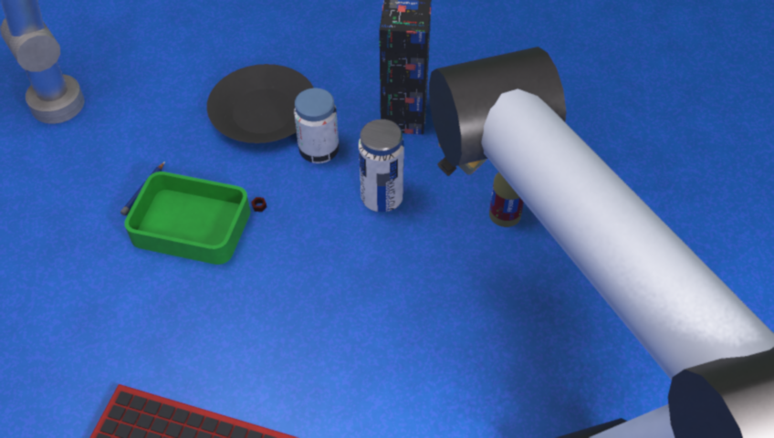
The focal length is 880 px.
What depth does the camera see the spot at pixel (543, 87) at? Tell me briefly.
2.6ft from the camera.

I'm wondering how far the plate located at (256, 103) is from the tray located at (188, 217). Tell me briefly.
Best guess: 0.8ft.

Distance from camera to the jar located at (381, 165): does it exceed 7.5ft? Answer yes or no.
no

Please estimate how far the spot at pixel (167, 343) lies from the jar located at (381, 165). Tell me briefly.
Best guess: 1.2ft.

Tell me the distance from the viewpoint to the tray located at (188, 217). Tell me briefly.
I'd estimate 4.1ft.

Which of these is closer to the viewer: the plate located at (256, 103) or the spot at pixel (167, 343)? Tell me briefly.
It looks like the spot at pixel (167, 343) is nearer.

